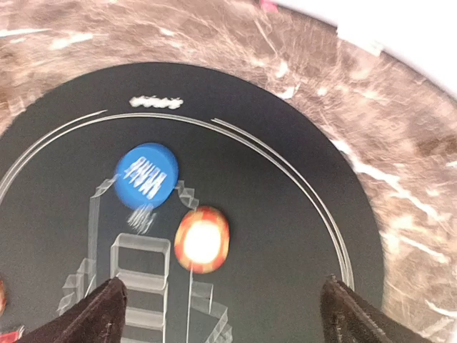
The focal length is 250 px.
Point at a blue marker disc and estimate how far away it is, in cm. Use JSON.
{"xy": [146, 176], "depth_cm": 19.1}
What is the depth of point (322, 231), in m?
0.199
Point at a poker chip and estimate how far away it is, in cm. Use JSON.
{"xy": [201, 240], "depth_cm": 18.1}
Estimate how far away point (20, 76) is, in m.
0.196
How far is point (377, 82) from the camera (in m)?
0.224
